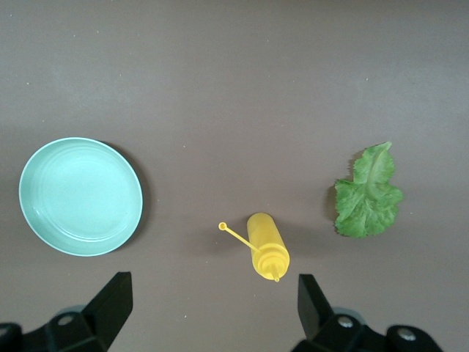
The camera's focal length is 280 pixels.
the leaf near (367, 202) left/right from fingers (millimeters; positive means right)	235
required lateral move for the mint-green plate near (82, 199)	left
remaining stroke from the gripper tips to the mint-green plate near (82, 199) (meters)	0.316
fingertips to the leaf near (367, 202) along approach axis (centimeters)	31.0
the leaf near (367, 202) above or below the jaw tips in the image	above
